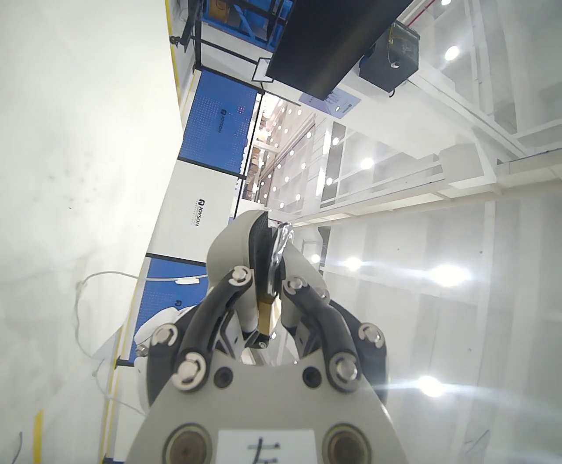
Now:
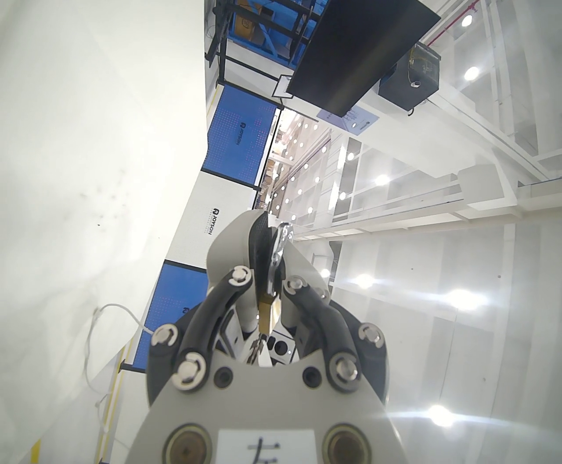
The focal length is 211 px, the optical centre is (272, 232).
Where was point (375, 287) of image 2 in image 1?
[364, 269]
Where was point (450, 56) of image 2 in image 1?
[431, 36]
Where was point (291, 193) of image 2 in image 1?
[278, 181]
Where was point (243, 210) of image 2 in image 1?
[231, 202]
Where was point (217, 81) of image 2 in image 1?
[194, 67]
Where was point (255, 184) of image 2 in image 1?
[241, 173]
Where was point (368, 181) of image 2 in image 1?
[353, 165]
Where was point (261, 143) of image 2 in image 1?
[244, 130]
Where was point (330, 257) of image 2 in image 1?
[319, 242]
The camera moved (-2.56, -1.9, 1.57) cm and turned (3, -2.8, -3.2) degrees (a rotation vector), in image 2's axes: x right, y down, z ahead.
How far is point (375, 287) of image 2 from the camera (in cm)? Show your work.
In image 1: (364, 269)
Lens distortion: small
Corrected for the turn = (364, 269) rotated by (-3, 2.8, 3.2) degrees = (375, 287)
Shift in x = 375 - 375 = 0 px, too small to triangulate
Depth ≈ 810.0 cm
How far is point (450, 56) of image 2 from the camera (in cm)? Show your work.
In image 1: (431, 36)
Lens distortion: too large to triangulate
Depth ≈ 611.5 cm
